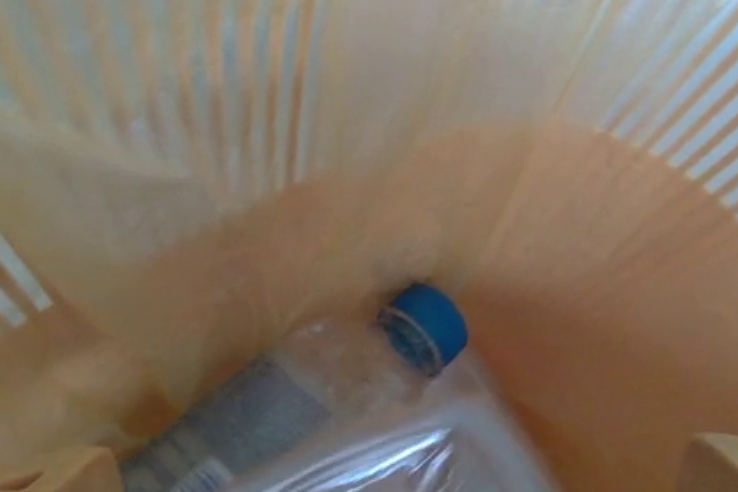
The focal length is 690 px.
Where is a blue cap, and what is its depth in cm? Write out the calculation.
Position in the image: (422, 321)
Endpoints: (396, 298), (455, 356)
Apparent size = √((455 − 396)² + (356 − 298)²) = 83 px
Real size ≈ 3.1 cm
Distance = focal length × real size / apparent size = 690 × 3.1 / 83 = 25.8 cm
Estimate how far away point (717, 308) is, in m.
0.198
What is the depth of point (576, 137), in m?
0.183
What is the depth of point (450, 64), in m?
0.135
